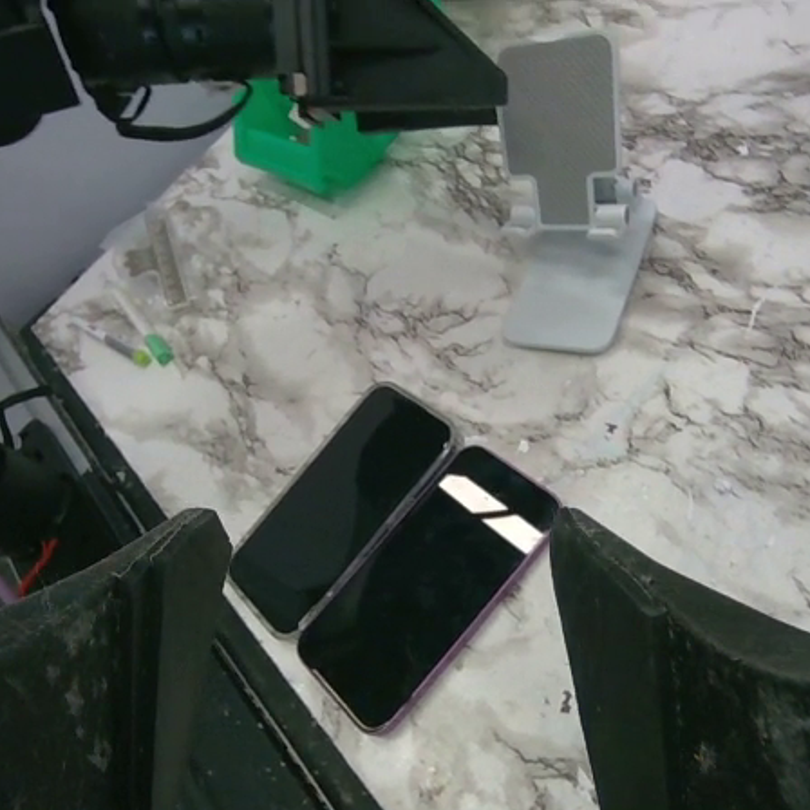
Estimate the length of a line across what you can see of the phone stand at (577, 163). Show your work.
Actual size ≈ 15.5 cm
Endpoints: (575, 37), (580, 351)
Size in pixels = sqrt((580 - 575)^2 + (351 - 37)^2) = 314 px
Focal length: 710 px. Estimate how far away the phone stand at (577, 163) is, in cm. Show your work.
Depth = focal length * actual size / size in pixels = 710 * 15.5 / 314 = 35.0 cm
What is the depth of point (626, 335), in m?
0.388
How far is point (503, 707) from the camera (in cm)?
32.1
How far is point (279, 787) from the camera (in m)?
0.348
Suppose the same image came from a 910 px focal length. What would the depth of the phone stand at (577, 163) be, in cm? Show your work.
Depth = focal length * actual size / size in pixels = 910 * 15.5 / 314 = 44.9 cm
